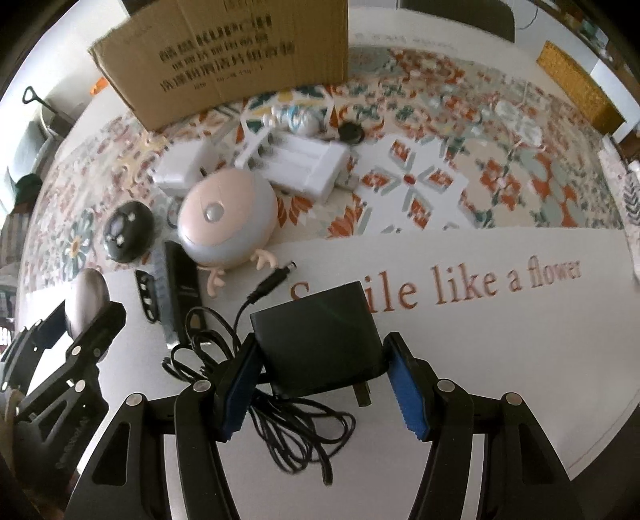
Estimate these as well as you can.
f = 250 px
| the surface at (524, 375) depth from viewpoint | 5.1 inches |
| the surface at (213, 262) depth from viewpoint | 5.4 inches |
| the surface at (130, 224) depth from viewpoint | 5.8 inches |
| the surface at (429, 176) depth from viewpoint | 6.5 inches |
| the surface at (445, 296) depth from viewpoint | 5.7 inches |
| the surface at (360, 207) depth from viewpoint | 6.4 inches |
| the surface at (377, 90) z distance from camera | 7.6 inches |
